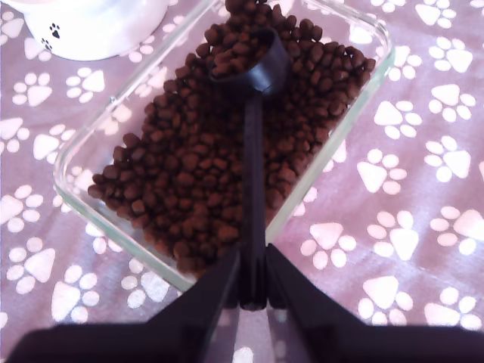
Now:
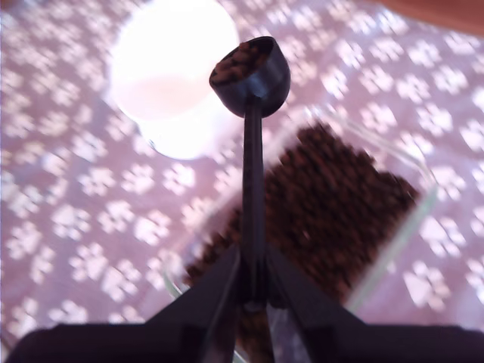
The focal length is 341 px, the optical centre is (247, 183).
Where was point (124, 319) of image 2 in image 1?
[30, 255]
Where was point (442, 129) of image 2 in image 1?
[395, 5]
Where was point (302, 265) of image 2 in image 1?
[240, 160]
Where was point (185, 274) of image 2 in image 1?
[94, 186]
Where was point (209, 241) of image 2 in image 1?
[123, 144]
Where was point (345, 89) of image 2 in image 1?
out of view
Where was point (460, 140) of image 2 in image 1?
[415, 15]
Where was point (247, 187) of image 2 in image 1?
moved
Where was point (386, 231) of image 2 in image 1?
[337, 110]
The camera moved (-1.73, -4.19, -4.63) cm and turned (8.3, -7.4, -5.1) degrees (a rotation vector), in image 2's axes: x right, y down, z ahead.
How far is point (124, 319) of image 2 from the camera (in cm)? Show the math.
In image 1: (30, 255)
Lens distortion: small
With the camera's turn undone = (30, 255) rotated by (-8.3, 7.4, 5.1) degrees = (74, 284)
Parallax in x = 74 − 124 = -50 px
Pixels from centre = 74 − 247 = -173 px
Depth = (focal length × move right − pixels from centre × move ahead) / parallax = (341 × (-1.73) − (-173) × (-4.63)) / (-50) = (-589.93 − 800.99) / (-50) = -1390.92 / (-50) = 27.8 cm
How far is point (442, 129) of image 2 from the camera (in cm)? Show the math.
In image 1: (395, 5)
Lens distortion: small
With the camera's turn undone = (395, 5) rotated by (-8.3, 7.4, 5.1) degrees = (453, 70)
Parallax in y = 70 − 129 = -59 px
Pixels from centre = 70 − 183 = -113 px
Depth = (focal length × move down − pixels from centre × move ahead) / parallax = (341 × (-4.19) − (-113) × (-4.63)) / (-59) = (-1428.79 − 523.19) / (-59) = -1951.98 / (-59) = 33.1 cm
